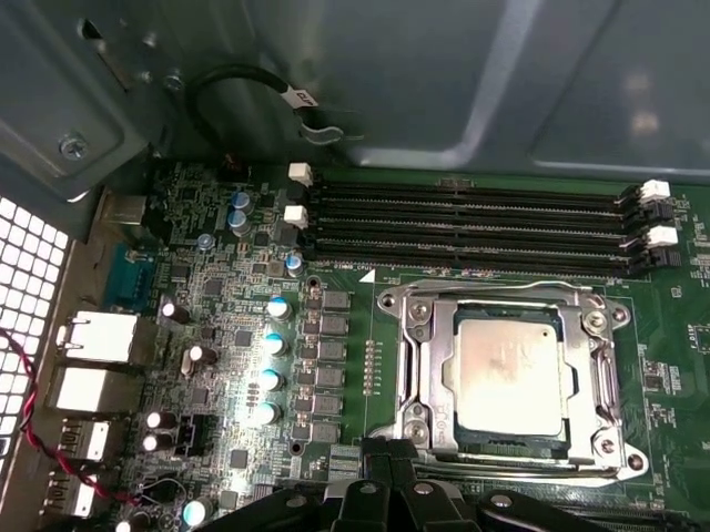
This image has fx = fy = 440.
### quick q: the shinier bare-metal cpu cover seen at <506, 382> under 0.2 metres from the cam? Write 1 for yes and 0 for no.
1

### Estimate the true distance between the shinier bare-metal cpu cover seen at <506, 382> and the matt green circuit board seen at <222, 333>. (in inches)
Approximately 4.5 inches.

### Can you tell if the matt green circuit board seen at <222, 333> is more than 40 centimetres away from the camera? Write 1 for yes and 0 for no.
0

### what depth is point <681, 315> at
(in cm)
It's roughly 17.8 centimetres from the lens.

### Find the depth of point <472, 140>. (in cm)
About 18.4 centimetres from the camera.

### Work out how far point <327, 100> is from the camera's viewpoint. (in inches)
The camera is 6.7 inches from point <327, 100>.

